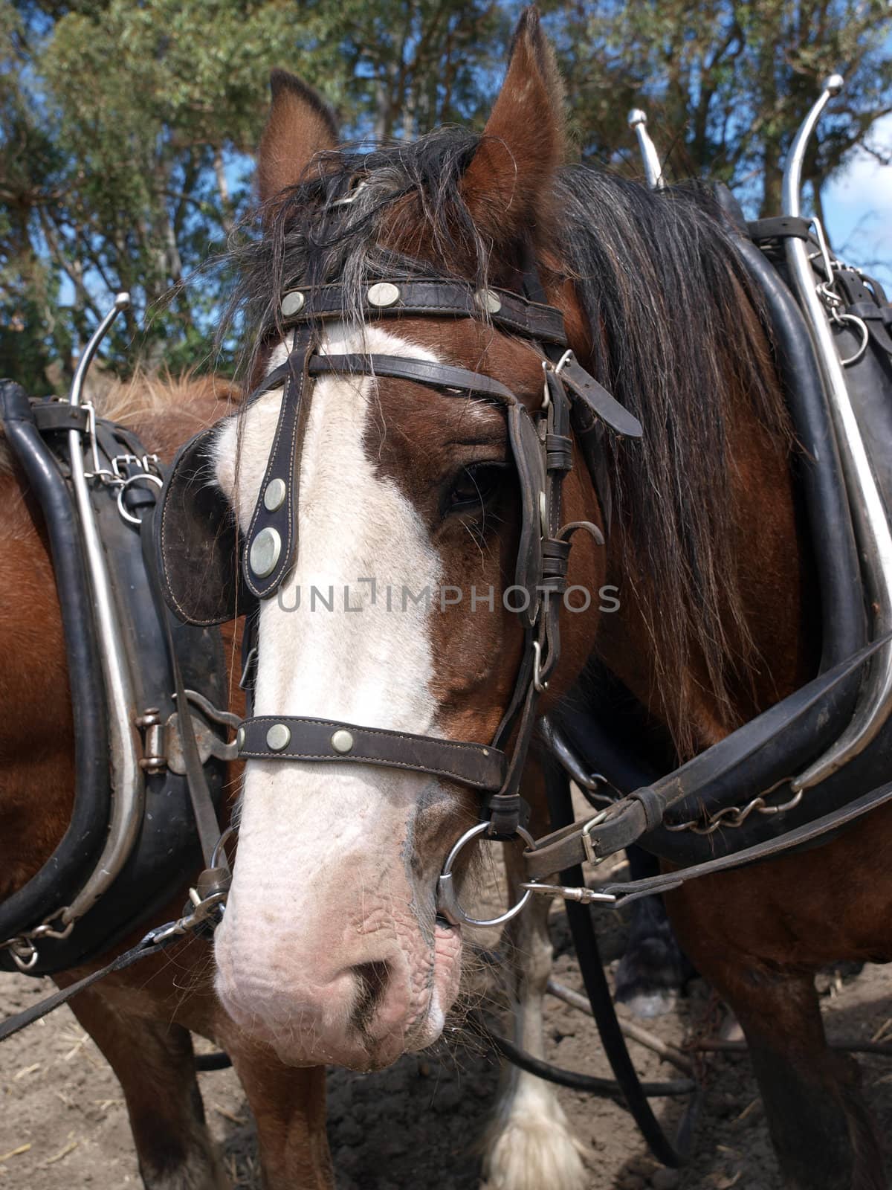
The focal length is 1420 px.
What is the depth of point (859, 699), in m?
1.249
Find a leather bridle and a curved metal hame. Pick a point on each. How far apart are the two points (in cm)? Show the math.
Leather bridle: pixel (282, 521), depth ≈ 105.9 cm
Curved metal hame: pixel (113, 664), depth ≈ 134.7 cm
Gap across the image ≈ 22.8 cm
Depth gap = 134.7 - 105.9 = 28.8 cm
Total distance = √(gap across the image² + depth gap²) = √(22.8² + 28.8²) = 36.7 cm
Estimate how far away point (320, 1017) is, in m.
0.991
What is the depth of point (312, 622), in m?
1.040
